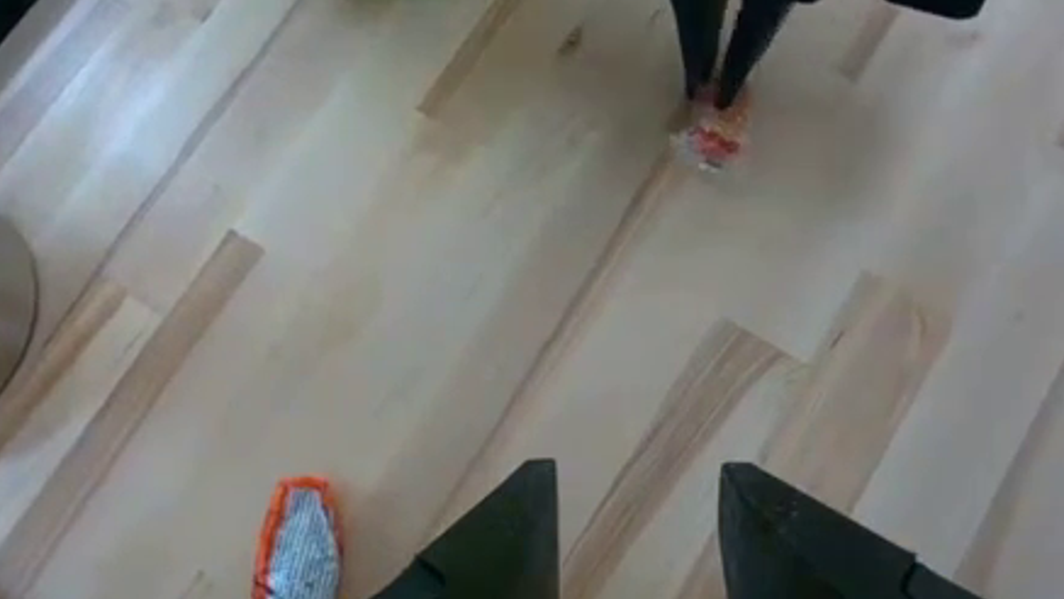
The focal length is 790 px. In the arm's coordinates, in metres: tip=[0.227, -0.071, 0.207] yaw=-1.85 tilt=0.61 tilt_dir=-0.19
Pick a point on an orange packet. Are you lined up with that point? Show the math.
Orange packet: pixel (298, 563)
Where the gripper would land if lowered vertically: (631, 544)
Gap right in the image ≈ -0.132 m
Gap up in the image ≈ -0.007 m
Image right, in the arm's axes = (cos(yaw), sin(yaw)) = (cos(-1.85), sin(-1.85)) = (-0.276, -0.961)
Image up, in the arm's axes = (-sin(yaw), cos(yaw)) = (0.961, -0.276)
Move = gap right * image right + gap up * image up = -0.132 * (-0.276, -0.961) + (-0.007) * (0.961, -0.276) = (0.030, 0.129) m
Goal = tip + move = (0.227, -0.071) + (0.030, 0.129) = (0.257, 0.058) m
Distance to move = sqrt(0.030^2 + 0.129^2) = 0.132 m
Lined up (within 0.02 m)? 0.132 >= 0.02, so no
